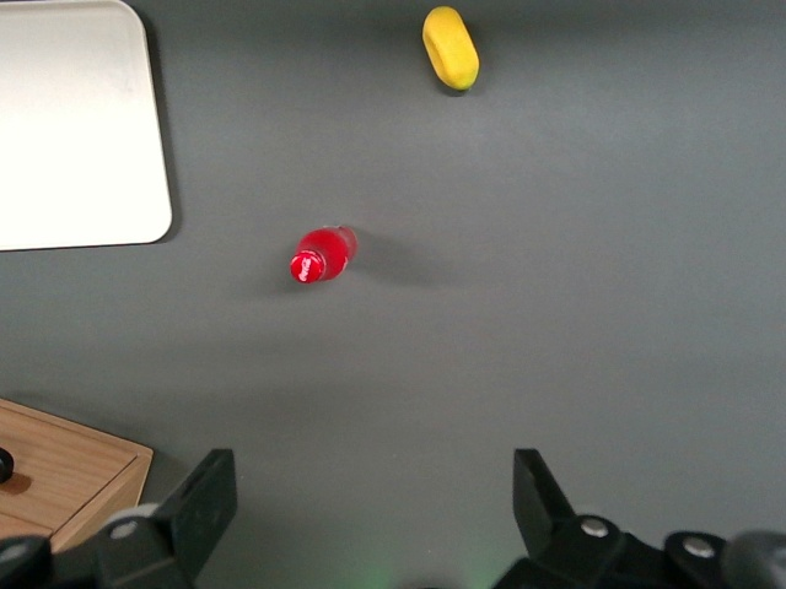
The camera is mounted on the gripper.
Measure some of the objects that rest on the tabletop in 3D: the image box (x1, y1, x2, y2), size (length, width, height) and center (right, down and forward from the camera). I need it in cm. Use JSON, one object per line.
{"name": "red bottle", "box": [290, 227, 357, 283], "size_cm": [4.5, 4.0, 18.1], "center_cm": [-6.4, -4.8, 49.4]}
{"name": "yellow mango", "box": [422, 6, 479, 91], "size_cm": [7.9, 4.4, 7.0], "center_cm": [5.9, -25.8, 50.5]}

